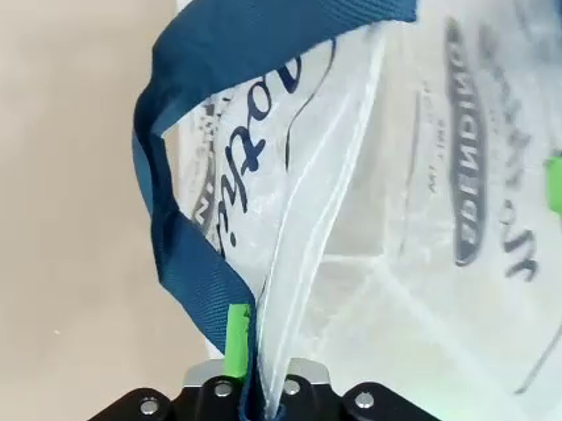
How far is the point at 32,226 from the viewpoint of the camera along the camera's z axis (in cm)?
34.4

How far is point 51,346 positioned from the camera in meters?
0.373

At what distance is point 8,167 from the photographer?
328 mm

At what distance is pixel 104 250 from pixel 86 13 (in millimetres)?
187

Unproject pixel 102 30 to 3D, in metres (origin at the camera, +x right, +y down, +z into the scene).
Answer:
(-0.131, -0.135, 0.322)

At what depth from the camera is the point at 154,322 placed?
1.288 ft

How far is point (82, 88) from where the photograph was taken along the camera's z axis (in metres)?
0.329

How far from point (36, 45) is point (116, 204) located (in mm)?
140

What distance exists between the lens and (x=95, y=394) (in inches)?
15.61

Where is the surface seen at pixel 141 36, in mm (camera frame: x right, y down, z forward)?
(-103, -131, 331)

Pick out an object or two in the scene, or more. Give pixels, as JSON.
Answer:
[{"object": "navy strap handle", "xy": [274, 11]}]

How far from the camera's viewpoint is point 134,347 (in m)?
0.394

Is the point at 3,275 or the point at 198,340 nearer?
the point at 3,275

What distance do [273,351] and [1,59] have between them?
12.51 inches

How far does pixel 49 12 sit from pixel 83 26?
3.0 centimetres

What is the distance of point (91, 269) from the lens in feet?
1.200

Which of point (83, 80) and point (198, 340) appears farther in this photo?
point (198, 340)
